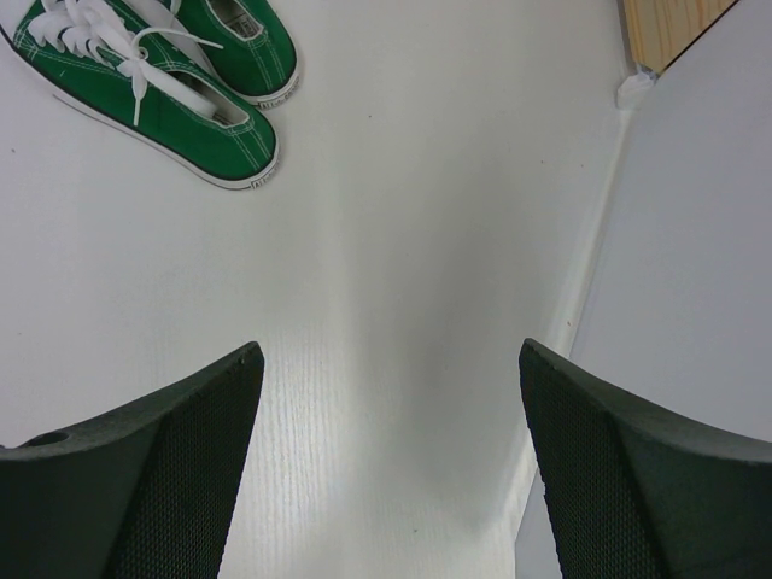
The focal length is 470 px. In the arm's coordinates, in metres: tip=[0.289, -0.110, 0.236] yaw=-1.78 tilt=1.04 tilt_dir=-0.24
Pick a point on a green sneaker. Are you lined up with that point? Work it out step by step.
Green sneaker: pixel (109, 65)
Where the gripper would land if lowered vertically: (373, 360)
Offset right in the picture ≈ -0.187 m
Offset up in the picture ≈ 0.203 m
Picture right, in the arm's axes = (cos(yaw), sin(yaw)) = (cos(-1.78), sin(-1.78)) = (-0.208, -0.978)
Picture up, in the arm's axes = (-sin(yaw), cos(yaw)) = (0.978, -0.208)
Move = offset right · picture right + offset up · picture up = -0.187 · (-0.208, -0.978) + 0.203 · (0.978, -0.208) = (0.237, 0.141) m
Goal = tip + move = (0.289, -0.110) + (0.237, 0.141) = (0.526, 0.031) m
Distance to move = √(0.237² + 0.141²) = 0.276 m
Lined up (within 0.02 m)? 0.276 ≥ 0.02, so no
